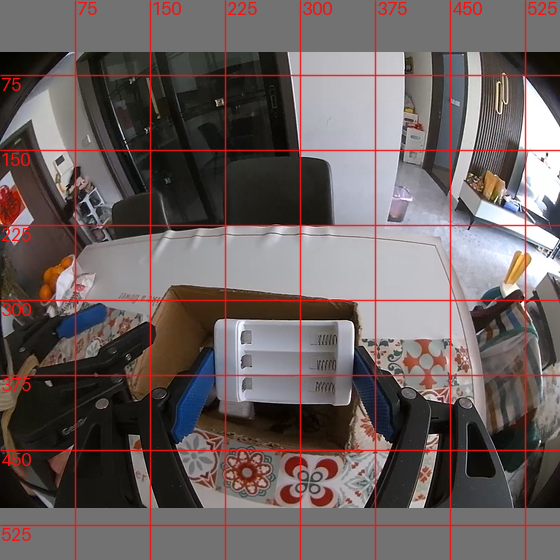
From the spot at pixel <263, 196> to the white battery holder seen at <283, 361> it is 25.3 in.
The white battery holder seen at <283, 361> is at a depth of 4.3 in.
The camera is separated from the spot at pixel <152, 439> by 1.8 in.
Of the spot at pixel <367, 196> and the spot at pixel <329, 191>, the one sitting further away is the spot at pixel <367, 196>.
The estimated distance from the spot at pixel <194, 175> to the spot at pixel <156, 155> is 16.8 in.
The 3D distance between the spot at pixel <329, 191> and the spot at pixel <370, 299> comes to 15.2 in.
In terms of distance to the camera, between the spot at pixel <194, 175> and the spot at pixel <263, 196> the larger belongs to the spot at pixel <194, 175>.
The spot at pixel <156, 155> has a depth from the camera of 48.5 in.
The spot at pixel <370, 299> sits 15.0 in from the camera.
